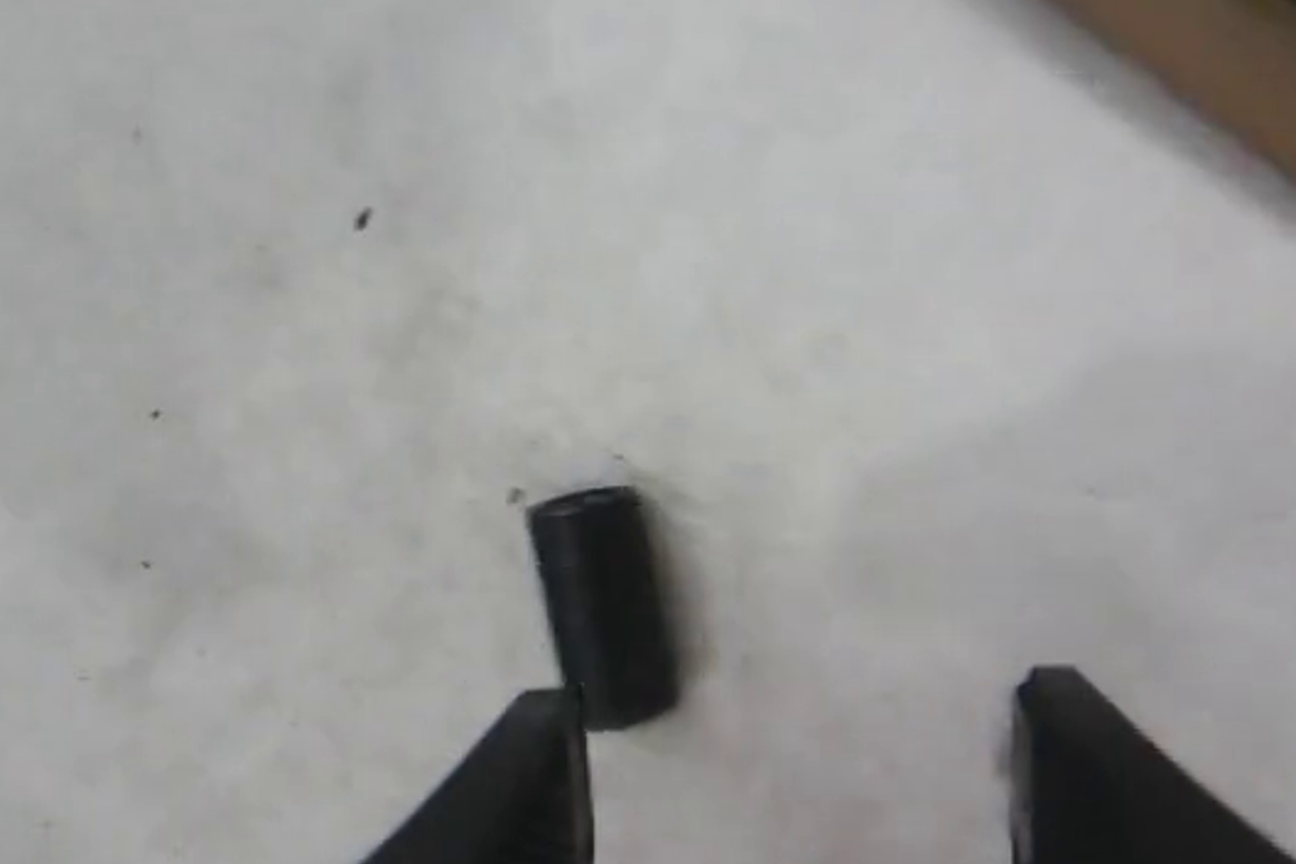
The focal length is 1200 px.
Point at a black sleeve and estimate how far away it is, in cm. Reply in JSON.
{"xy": [602, 602], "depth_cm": 18.2}
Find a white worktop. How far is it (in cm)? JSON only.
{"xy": [293, 153], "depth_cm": 19.9}
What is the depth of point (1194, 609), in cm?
18.8
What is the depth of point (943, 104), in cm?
18.9
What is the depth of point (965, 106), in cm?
18.9
